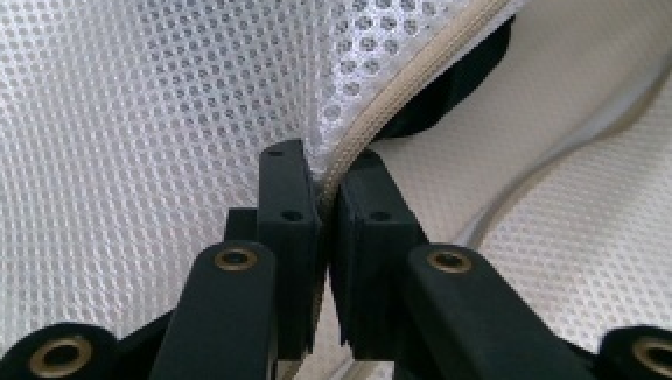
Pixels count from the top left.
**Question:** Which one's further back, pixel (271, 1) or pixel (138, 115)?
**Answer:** pixel (138, 115)

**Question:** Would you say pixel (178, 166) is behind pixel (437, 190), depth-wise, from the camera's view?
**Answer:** Nope

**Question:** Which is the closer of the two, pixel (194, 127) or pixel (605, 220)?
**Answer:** pixel (194, 127)

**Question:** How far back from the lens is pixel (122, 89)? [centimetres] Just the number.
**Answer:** 15.5

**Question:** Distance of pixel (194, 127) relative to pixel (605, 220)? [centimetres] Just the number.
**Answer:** 15.3

